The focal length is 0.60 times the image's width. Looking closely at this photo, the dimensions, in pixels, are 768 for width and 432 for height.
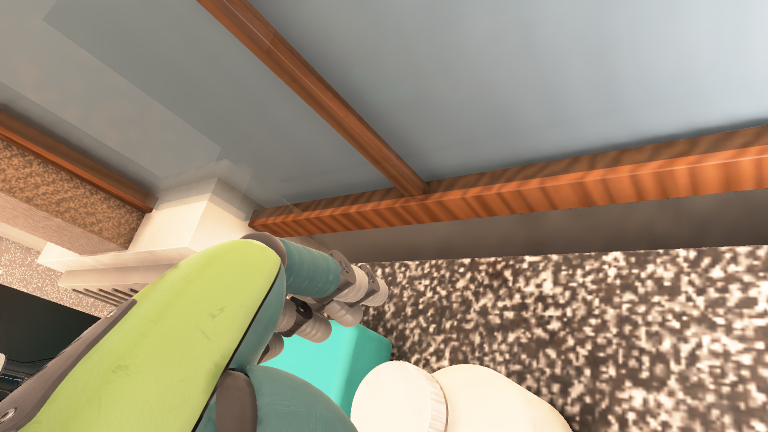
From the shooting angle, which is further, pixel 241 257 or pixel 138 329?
pixel 241 257

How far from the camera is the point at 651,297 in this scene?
0.360 m

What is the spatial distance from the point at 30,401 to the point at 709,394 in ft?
1.218

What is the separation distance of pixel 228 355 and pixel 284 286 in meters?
0.034

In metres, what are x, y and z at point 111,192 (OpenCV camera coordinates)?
(-0.444, -0.038, 0.764)

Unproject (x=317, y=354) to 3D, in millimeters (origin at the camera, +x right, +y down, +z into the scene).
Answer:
(-62, 129, 437)

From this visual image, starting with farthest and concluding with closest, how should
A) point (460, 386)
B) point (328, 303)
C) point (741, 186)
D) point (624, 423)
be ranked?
point (741, 186), point (624, 423), point (460, 386), point (328, 303)

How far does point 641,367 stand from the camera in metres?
0.341

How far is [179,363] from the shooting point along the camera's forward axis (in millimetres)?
85

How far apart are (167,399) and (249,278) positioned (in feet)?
0.132

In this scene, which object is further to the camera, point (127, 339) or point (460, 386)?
point (460, 386)

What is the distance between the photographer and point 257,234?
14.2 cm

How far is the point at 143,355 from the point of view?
8.4cm

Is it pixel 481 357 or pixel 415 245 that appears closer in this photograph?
pixel 481 357

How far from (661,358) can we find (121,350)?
1.185ft

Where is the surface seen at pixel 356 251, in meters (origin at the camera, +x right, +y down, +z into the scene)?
(-0.051, 0.066, 0.876)

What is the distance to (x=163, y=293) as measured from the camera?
4.06 inches

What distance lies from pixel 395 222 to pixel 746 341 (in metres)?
0.388

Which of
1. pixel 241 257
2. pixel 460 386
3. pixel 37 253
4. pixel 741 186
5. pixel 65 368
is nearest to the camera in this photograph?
pixel 65 368

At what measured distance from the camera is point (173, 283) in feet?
0.351

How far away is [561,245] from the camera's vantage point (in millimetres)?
668

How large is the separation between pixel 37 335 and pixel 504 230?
0.620m

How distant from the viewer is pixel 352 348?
0.424 m
